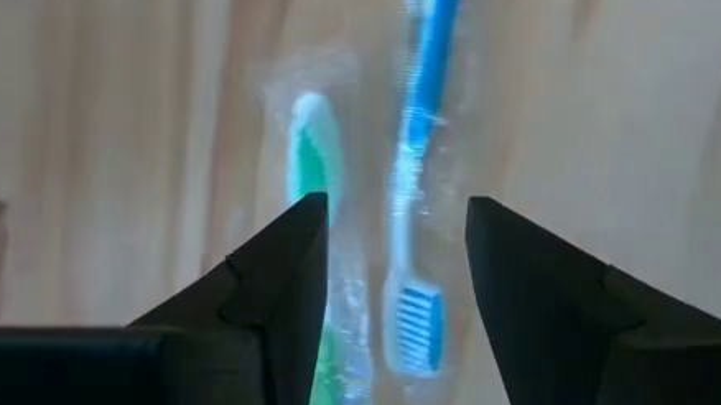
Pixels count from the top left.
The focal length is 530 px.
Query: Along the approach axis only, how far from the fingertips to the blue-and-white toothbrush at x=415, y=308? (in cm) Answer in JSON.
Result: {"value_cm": 4.4}
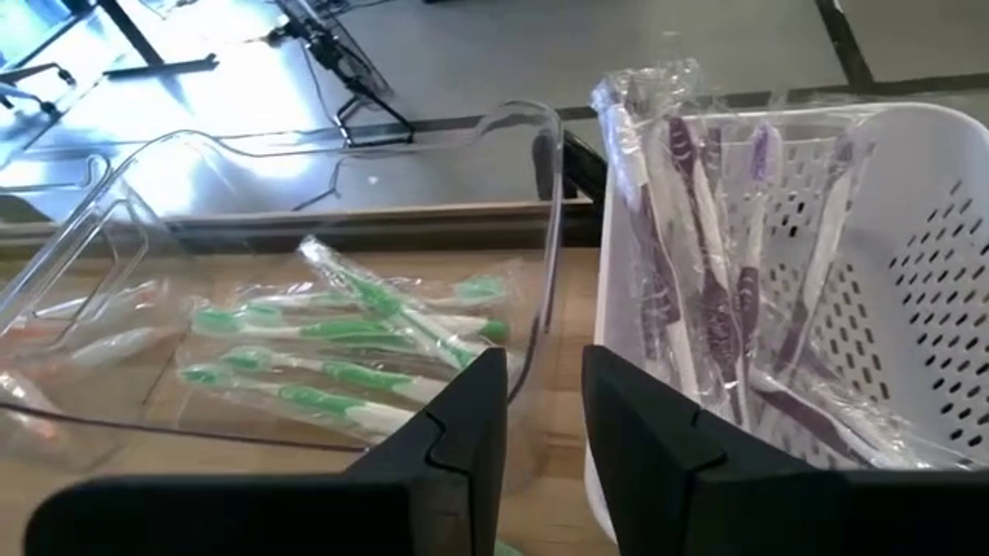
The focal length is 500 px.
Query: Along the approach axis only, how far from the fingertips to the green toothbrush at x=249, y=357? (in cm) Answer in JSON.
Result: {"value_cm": 16.3}
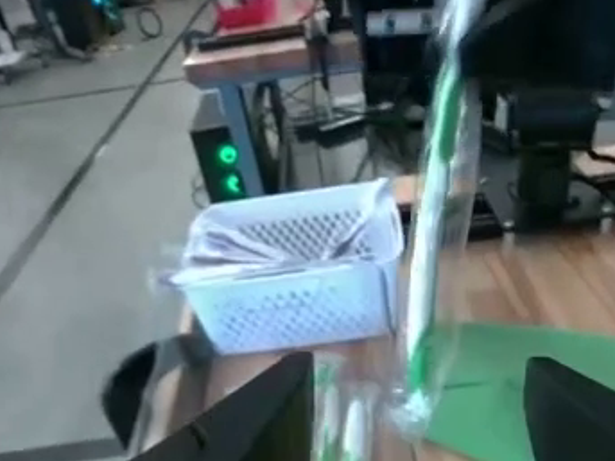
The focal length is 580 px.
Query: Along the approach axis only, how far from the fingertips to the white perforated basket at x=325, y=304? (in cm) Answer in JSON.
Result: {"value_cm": 36.0}
